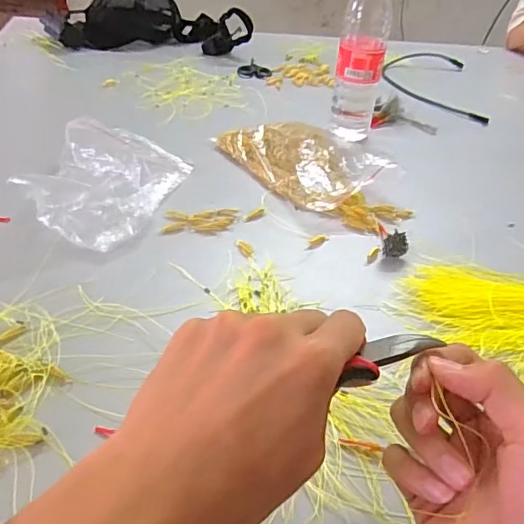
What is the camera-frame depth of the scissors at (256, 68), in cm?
94.5
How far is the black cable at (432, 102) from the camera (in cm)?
95.9
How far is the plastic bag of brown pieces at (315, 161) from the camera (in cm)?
62.5
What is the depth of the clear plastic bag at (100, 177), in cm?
53.8
